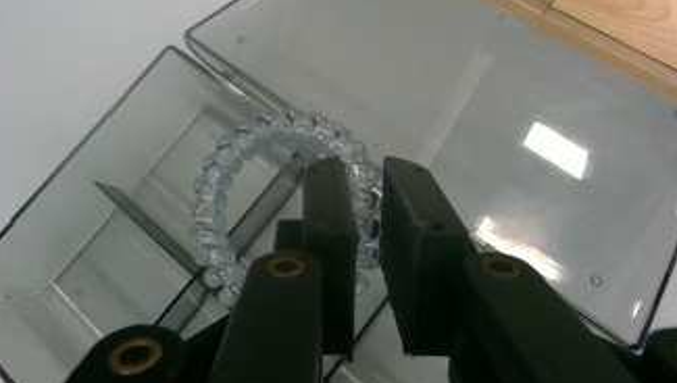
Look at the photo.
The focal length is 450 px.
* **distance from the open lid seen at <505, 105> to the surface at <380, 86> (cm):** 5.4
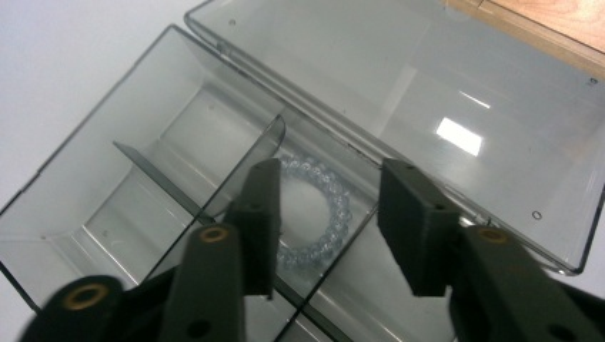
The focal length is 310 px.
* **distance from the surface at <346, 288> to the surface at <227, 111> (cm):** 11.0
